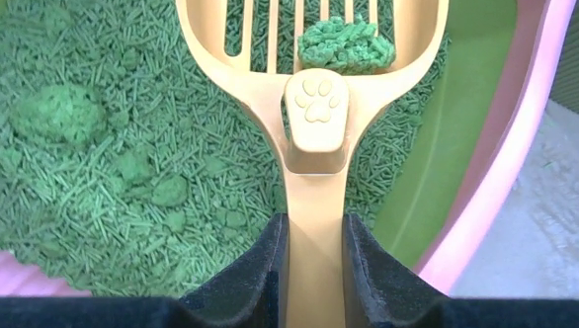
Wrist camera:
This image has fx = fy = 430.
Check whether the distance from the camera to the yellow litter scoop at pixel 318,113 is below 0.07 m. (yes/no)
no
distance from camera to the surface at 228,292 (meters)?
0.081 m
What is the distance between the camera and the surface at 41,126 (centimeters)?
21.8 cm
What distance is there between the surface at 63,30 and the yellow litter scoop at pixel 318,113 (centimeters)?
17.8 cm
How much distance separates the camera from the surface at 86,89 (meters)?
0.230 m
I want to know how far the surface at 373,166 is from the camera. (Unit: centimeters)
27.0 cm
